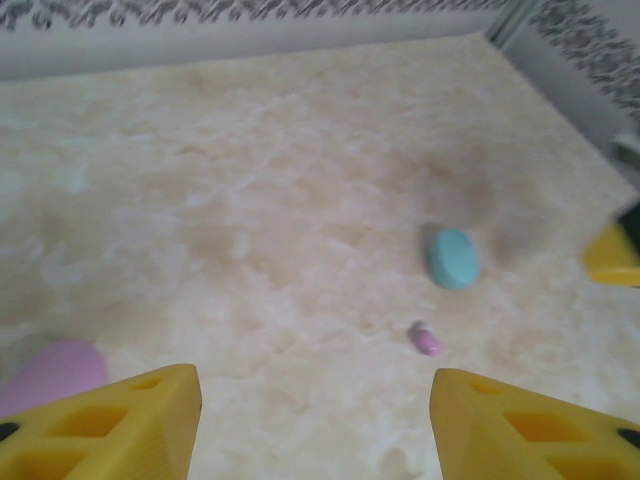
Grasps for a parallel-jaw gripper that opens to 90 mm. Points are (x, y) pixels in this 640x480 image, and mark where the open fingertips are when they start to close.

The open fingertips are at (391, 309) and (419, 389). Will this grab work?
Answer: No

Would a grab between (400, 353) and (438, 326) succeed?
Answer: Yes

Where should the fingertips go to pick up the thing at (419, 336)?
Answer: [[409, 306], [439, 384]]

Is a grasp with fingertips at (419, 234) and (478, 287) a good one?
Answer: Yes

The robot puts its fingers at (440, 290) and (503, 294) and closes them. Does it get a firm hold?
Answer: No

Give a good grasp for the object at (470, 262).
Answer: [[444, 226], [445, 304]]

